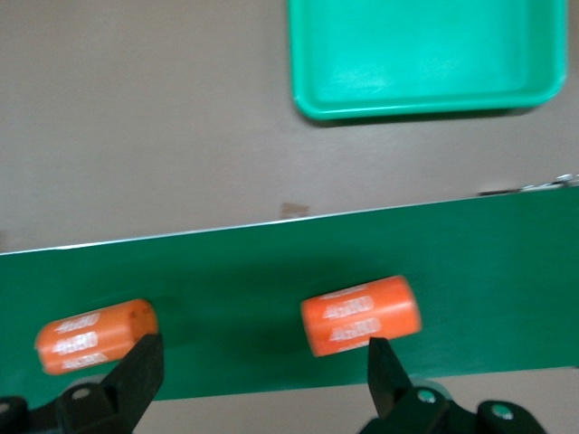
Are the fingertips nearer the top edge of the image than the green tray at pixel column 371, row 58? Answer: No.
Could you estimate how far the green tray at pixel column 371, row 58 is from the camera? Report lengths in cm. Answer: 35.3cm, roughly.
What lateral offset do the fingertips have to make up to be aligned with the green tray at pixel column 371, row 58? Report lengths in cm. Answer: It's 9.3cm to the right.
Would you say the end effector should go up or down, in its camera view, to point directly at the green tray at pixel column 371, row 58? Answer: That's a move up.
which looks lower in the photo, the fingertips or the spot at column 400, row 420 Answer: In the photo, the spot at column 400, row 420 appears lower than the fingertips.
